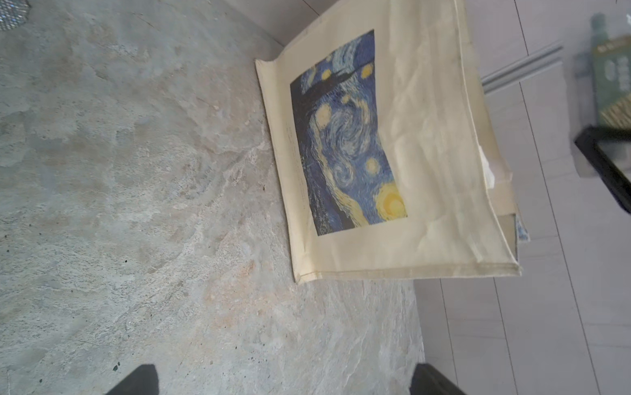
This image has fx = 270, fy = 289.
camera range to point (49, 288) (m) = 0.202
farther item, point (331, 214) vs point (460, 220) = point (331, 214)
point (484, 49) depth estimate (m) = 0.655
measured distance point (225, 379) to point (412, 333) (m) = 0.524
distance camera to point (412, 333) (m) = 0.676
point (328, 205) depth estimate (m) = 0.380
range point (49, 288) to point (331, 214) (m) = 0.306
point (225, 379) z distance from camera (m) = 0.297
